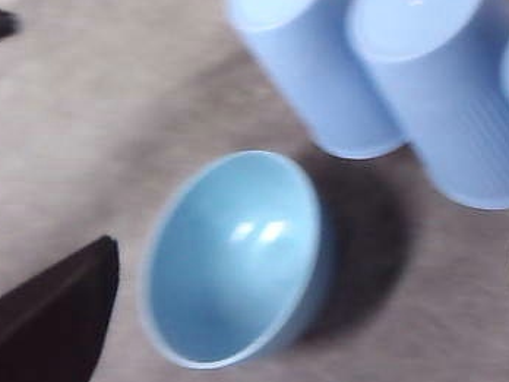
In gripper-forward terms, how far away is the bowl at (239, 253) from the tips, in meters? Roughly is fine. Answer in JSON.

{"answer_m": 0.24}

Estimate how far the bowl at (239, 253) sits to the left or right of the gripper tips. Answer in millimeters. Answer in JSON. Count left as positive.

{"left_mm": 49}

